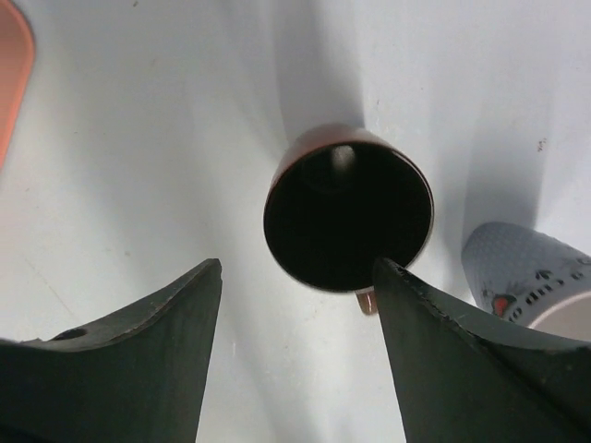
(1) As the wrist camera sees it, which direction, left or right, takes the gripper away from contact with the grey cup at pixel (531, 272)?
Solution: left
(2) Moving the grey cup at pixel (531, 272) the least distance sideways to touch a side border, which border, right or left, would it touch?
Solution: right
